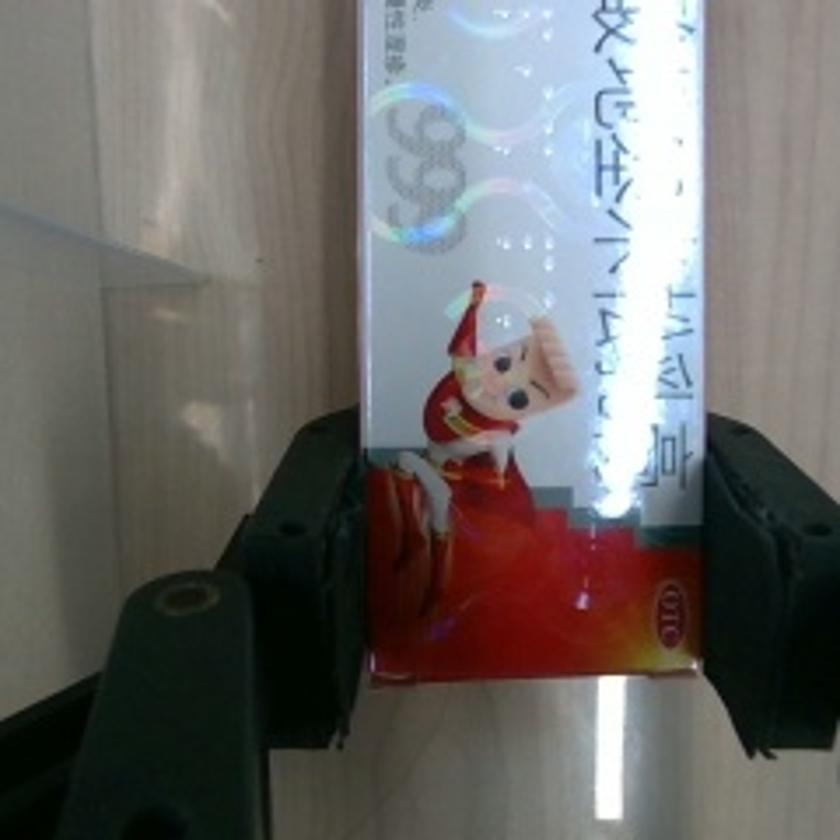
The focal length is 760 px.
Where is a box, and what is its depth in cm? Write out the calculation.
Location: (533, 124)
Edges: (366, 341), (701, 338)
Apparent span = √((701 - 366)² + (341 - 338)²) = 335 px
Real span ≈ 3.9 cm
Distance from the camera = focal length · real span / apparent span = 760 · 3.9 / 335 = 8.8 cm
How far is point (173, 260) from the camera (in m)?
0.120
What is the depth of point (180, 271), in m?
0.117
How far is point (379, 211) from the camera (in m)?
0.087
